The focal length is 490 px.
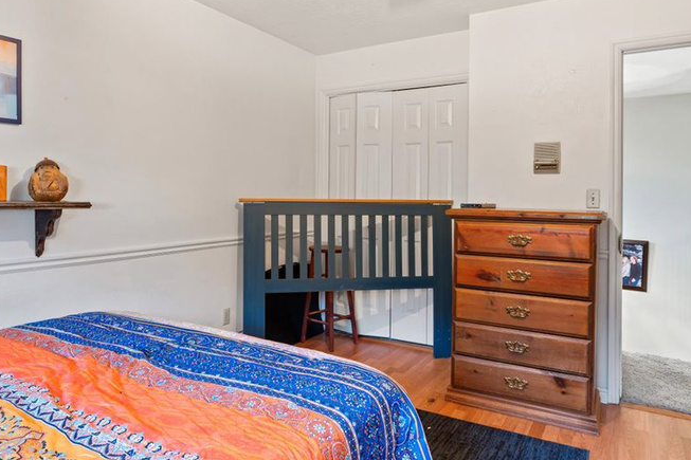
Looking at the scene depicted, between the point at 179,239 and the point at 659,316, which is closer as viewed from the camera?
the point at 179,239

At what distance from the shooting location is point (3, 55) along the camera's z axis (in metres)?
1.92

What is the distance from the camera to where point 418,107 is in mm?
3757

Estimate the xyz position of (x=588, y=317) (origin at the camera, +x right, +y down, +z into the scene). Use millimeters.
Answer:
(1177, 412, 2512)

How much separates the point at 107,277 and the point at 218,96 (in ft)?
4.41

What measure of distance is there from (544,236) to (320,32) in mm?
2114

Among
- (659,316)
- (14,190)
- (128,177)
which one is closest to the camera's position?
(14,190)

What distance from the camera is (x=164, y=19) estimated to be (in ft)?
8.74

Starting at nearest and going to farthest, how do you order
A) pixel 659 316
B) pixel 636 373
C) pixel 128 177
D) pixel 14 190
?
pixel 14 190 < pixel 128 177 < pixel 636 373 < pixel 659 316

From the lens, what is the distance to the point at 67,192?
7.24ft

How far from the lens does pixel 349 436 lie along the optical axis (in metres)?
1.16

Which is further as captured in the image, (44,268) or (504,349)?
(504,349)

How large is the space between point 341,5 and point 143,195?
1682 millimetres

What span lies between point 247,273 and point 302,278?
0.37 metres

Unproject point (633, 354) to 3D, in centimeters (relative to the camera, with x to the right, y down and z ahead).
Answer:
(212, 90, 388)

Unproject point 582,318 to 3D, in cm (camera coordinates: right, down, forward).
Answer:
(115, 42, 251)

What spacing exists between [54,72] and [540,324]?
2.68 m

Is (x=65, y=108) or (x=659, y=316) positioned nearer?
(x=65, y=108)

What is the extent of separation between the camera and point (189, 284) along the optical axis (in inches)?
117

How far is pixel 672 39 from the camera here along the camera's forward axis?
2.64 m

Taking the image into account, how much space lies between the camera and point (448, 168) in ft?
12.0

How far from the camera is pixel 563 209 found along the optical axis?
296 centimetres

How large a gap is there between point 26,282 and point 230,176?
143 cm
